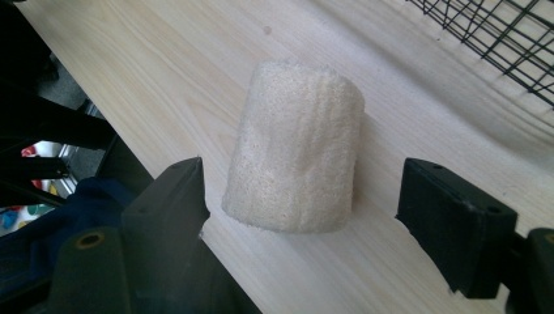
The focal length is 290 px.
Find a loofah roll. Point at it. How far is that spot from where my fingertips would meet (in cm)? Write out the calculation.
Where the fingertips would meet: at (299, 173), depth: about 11.2 cm
Loofah roll: at (297, 147), depth: about 12.6 cm
Forward = object depth - fingertip depth = 12.6 - 11.2 = 1.4 cm
Right of the fingertips: about 0.0 cm
Down from the fingertips: about -1.1 cm
Distance = sqrt(forward^2 + right^2 + down^2) = sqrt(1.4^2 + 0.0^2 + (-1.1)^2) = 1.8 cm
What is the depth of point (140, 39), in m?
0.253
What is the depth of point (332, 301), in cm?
17.6
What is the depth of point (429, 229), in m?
0.082
